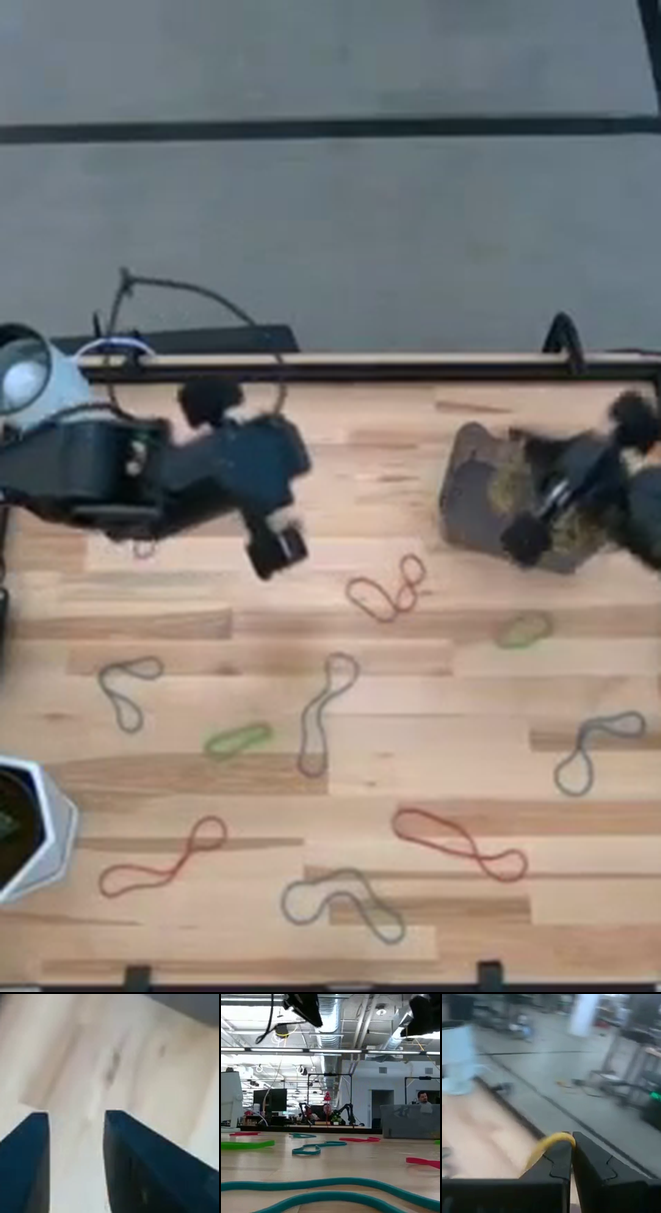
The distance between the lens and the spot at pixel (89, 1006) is 0.45 meters.
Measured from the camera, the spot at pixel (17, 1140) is 0.09 meters away.
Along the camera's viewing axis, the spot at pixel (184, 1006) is 0.40 meters out.
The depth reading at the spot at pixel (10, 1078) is 0.45 meters.
